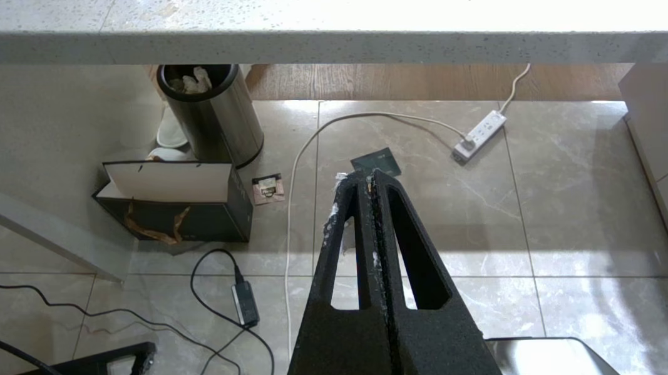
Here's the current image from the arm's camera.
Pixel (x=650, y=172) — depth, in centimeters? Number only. 120.5
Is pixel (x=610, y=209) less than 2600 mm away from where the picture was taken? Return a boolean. true
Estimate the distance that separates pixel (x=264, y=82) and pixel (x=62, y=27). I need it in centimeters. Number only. 112.9
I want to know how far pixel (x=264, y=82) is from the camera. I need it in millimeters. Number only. 1466
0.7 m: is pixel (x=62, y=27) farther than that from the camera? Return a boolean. false
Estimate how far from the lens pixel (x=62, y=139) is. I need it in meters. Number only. 0.985
